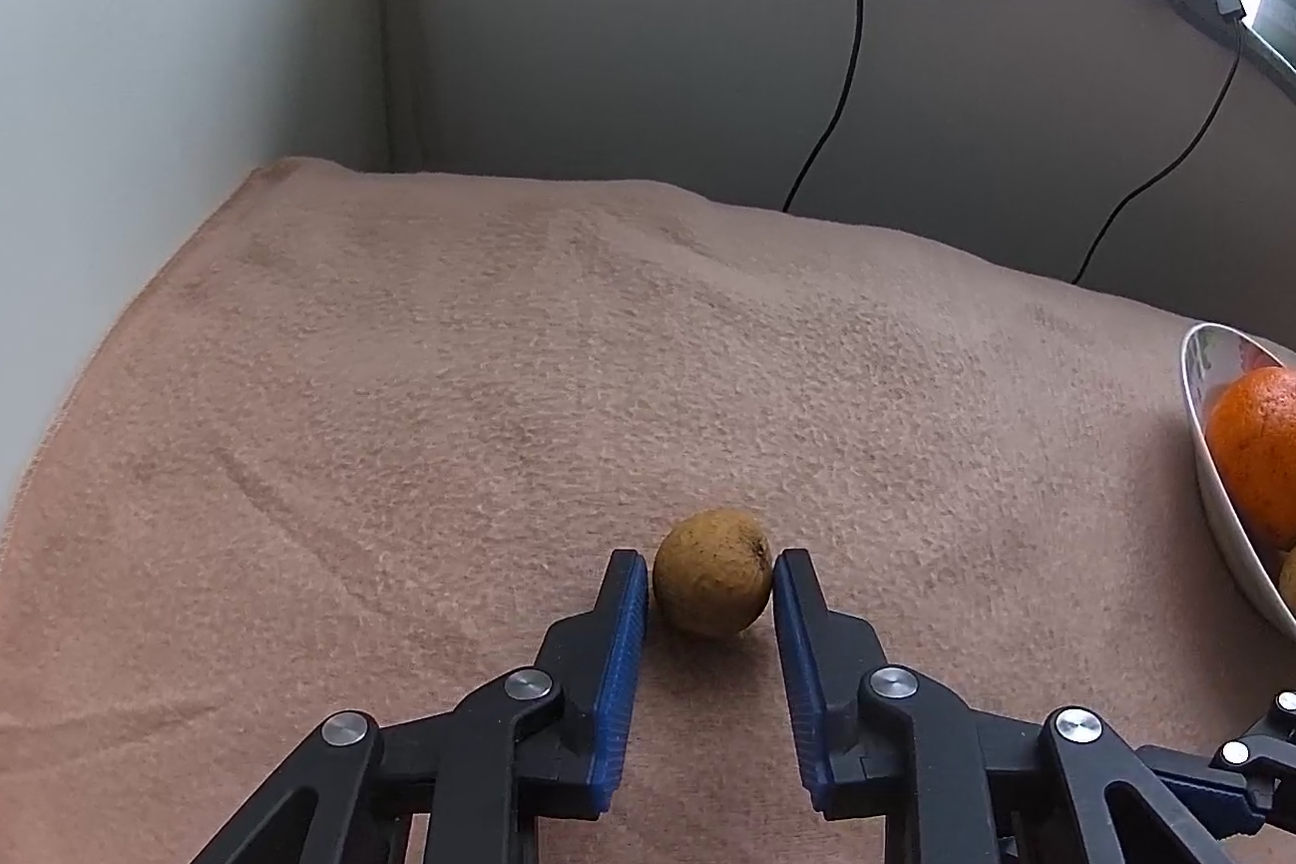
The true width of the small brown fruit @ (713, 564) is 2 cm.
The camera is separated from the small brown fruit @ (713, 564) by 11 cm.
